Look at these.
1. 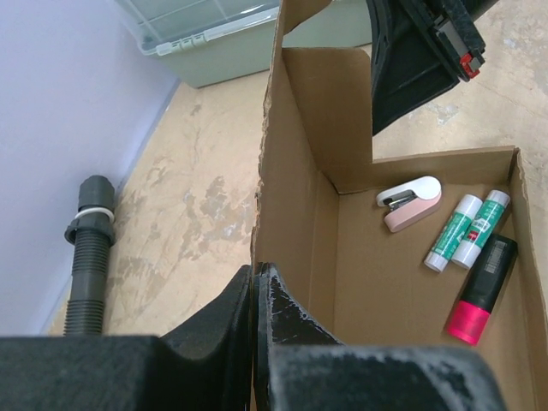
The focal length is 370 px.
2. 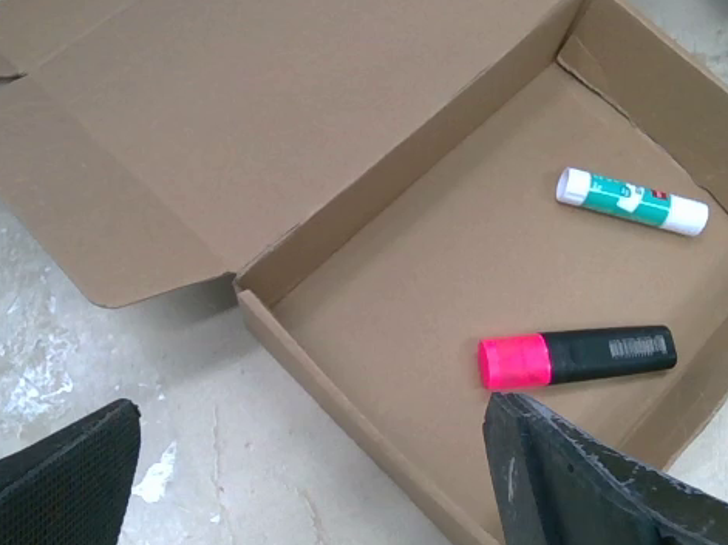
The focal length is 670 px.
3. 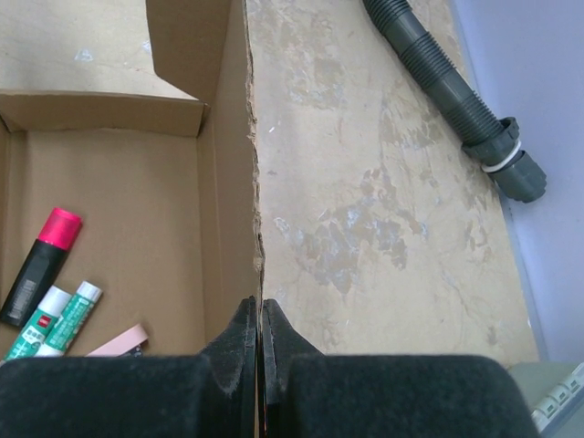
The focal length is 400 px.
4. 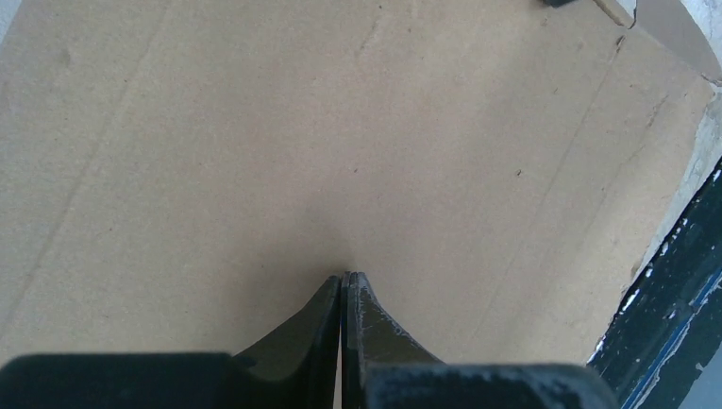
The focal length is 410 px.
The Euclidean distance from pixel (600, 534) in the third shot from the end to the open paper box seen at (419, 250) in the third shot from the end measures 0.273 metres.
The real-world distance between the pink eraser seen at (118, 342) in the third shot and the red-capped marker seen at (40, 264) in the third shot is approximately 0.094 metres.
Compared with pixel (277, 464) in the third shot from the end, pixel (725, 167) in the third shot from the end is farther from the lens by 0.057 metres.
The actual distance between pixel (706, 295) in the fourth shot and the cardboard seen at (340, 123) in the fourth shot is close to 0.337 metres.
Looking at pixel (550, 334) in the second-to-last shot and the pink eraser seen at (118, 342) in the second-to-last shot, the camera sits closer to the pink eraser seen at (118, 342) in the second-to-last shot.
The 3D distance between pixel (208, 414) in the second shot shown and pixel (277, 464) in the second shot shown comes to 0.042 metres.
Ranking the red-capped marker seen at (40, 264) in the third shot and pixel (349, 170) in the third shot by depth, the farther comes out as pixel (349, 170) in the third shot.
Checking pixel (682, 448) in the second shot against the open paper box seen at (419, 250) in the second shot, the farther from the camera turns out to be the open paper box seen at (419, 250) in the second shot.
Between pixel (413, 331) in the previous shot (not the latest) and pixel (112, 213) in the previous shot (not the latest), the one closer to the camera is pixel (112, 213) in the previous shot (not the latest).
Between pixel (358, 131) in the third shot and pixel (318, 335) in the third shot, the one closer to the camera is pixel (318, 335) in the third shot.
